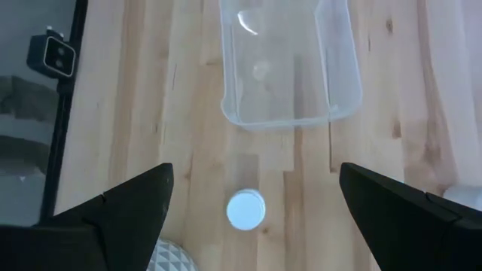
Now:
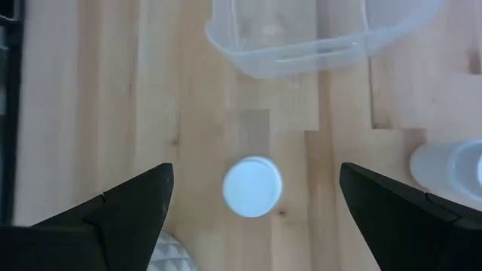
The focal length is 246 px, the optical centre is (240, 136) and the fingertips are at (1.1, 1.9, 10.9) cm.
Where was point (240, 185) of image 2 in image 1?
[238, 209]
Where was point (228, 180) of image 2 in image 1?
[228, 206]
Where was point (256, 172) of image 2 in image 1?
[248, 200]
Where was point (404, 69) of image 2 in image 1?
[352, 132]
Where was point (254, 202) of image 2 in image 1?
[247, 220]
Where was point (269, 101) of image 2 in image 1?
[259, 149]
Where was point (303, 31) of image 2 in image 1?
[283, 108]
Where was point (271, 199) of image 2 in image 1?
[258, 219]
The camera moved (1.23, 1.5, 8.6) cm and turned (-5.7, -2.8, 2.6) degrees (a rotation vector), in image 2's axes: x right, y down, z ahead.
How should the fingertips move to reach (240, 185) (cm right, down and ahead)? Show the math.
Same point in image 1: (238, 209)
Lens distortion: small
With the camera's turn undone = (238, 209) rotated by (5.7, 2.8, -2.6) degrees = (253, 183)
Shift in x = 253 - 240 = 13 px
Pixels from centre = 253 - 240 = 13 px
Depth = (focal length · move right - pixels from centre · move ahead) / shift = (246 · 1.23 - 13 · 8.6) / 13 = (302.58 - 111.8) / 13 = 190.78 / 13 = 14.7 cm
Right of the camera = (x - centre x) · depth / focal length = (240 - 240) · 14.7 / 246 = 0.0 cm
Down from the camera = (y - centre y) · depth / focal length = (185 - 136) · 14.7 / 246 = 2.9 cm
Offset = (right, down, depth) - fingertips = (0.0, 2.9, 14.7) - (1.1, 1.9, 10.9) = (-1.1, 1.0, 3.8) cm
Between the fingers? no
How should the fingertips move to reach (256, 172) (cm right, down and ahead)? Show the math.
Same point in image 1: (248, 200)
Lens distortion: small
With the camera's turn undone = (248, 200) rotated by (5.7, 2.8, -2.6) degrees = (262, 174)
Shift in x = 262 - 256 = 6 px, too small to triangulate
Depth ≈ 15.2 cm
Right of the camera = (x - centre x) · depth / focal length = (256 - 240) · 15.2 / 246 = 1.0 cm
Down from the camera = (y - centre y) · depth / focal length = (172 - 136) · 15.2 / 246 = 2.2 cm
Offset = (right, down, depth) - fingertips = (1.0, 2.2, 15.2) - (1.1, 1.9, 10.9) = (-0.1, 0.3, 4.3) cm
Between the fingers? no
